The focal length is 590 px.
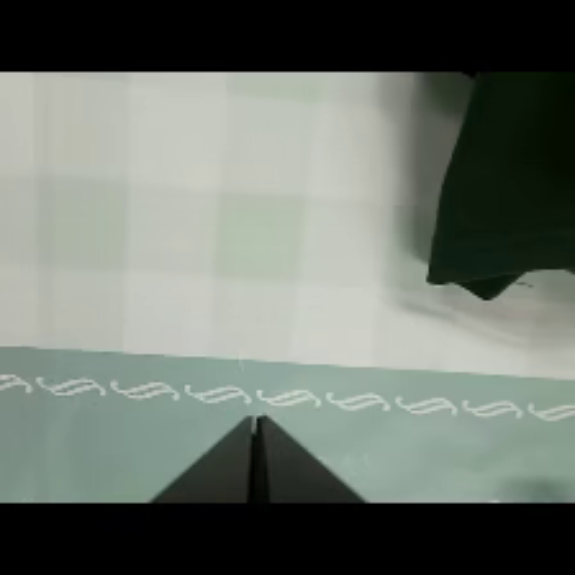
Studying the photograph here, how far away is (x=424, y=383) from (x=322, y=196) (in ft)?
0.393

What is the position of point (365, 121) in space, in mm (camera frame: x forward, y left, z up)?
(282, -56, 95)

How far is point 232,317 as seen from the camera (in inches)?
12.09

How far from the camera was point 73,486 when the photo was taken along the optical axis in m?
0.328

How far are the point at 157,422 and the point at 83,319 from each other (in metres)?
0.069

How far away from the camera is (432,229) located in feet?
0.996

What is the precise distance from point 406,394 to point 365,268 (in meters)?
0.077

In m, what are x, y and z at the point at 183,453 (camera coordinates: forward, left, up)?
(0.327, 0.037, -0.074)

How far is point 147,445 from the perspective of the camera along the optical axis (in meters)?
0.325

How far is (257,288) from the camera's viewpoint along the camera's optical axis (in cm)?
30.4

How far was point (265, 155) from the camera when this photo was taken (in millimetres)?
286

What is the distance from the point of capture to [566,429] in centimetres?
34.3

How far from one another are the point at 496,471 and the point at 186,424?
0.184 metres

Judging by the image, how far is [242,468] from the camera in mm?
150

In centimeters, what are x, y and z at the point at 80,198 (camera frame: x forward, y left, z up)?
(28.7, 8.2, 5.9)

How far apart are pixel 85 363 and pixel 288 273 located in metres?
0.116

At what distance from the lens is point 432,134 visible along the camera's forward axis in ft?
0.938
